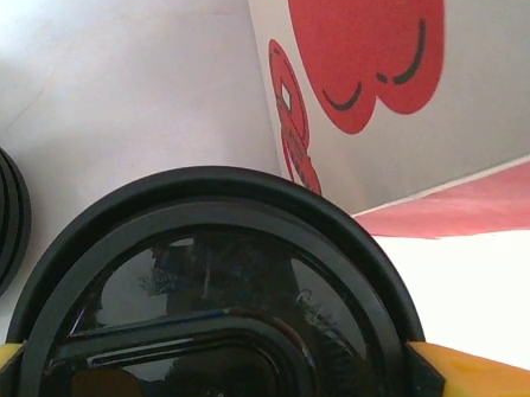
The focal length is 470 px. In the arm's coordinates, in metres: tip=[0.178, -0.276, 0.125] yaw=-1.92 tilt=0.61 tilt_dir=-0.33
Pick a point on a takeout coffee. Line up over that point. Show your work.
Takeout coffee: pixel (210, 303)
Where the gripper would land: (215, 368)
Offset right in the picture ≈ -0.001 m
Offset up in the picture ≈ 0.014 m
Picture right, in the arm's axes = (cos(yaw), sin(yaw)) = (cos(-1.92), sin(-1.92)) = (-0.342, -0.940)
Picture up, in the arm's axes = (-sin(yaw), cos(yaw)) = (0.940, -0.342)
Move = offset right × picture right + offset up × picture up = -0.001 × (-0.342, -0.940) + 0.014 × (0.940, -0.342) = (0.014, -0.004) m
Target = tip + move = (0.178, -0.276) + (0.014, -0.004) = (0.192, -0.280) m
Distance to move = √(0.014² + (-0.004)²) = 0.015 m
Already lined up (within 0.02 m)? 0.015 < 0.02, so yes
